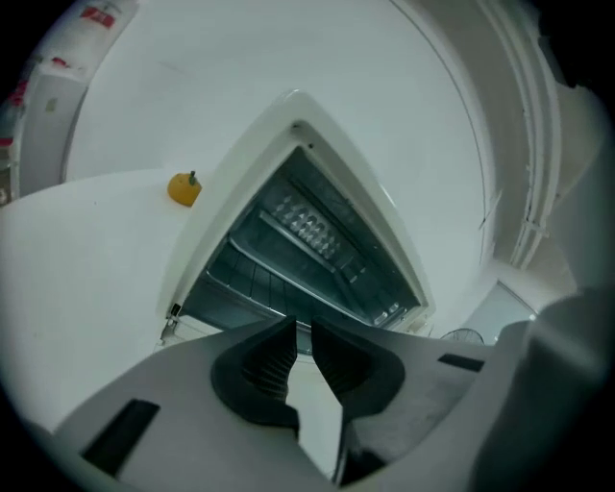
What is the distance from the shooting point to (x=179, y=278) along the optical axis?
9.7 cm

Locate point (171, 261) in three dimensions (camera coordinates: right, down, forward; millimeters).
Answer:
(-105, 12, 89)

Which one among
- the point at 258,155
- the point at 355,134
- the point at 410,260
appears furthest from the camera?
the point at 355,134

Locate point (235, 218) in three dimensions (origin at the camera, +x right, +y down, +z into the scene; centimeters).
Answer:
(-5.0, -2.0, 9.6)

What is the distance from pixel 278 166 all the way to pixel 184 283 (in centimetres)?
12.4

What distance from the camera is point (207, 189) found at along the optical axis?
0.246ft

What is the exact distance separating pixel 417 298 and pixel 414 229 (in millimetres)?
627

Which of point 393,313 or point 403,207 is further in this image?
point 403,207

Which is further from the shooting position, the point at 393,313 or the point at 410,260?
the point at 393,313

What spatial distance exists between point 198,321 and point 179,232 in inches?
8.69

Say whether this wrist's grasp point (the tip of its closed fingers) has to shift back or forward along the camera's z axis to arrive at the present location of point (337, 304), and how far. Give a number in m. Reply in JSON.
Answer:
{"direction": "forward", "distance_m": 0.109}

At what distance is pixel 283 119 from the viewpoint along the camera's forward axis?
65mm

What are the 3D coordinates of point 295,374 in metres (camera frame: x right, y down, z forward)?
(-0.018, 0.208, 0.191)

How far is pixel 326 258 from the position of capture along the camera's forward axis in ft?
1.40

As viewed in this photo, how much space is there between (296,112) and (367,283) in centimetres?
35.9

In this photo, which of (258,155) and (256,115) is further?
(256,115)

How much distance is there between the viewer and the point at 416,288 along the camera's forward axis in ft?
0.58

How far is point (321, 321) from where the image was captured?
0.10 meters

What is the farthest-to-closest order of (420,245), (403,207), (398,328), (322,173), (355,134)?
1. (420,245)
2. (403,207)
3. (355,134)
4. (398,328)
5. (322,173)

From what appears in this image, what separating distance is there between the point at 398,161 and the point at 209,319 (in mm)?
744

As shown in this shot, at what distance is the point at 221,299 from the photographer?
193 millimetres

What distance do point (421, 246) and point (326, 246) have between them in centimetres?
70.8

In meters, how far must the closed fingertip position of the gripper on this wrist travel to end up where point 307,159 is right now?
0.11

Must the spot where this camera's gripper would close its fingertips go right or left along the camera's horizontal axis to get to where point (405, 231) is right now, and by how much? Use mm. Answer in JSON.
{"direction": "right", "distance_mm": 81}

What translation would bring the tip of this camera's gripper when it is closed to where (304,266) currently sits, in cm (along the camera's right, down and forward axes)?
(-1.5, 0.5, 30.5)

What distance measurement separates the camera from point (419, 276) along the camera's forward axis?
0.15m

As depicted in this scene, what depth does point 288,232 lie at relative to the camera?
0.36m
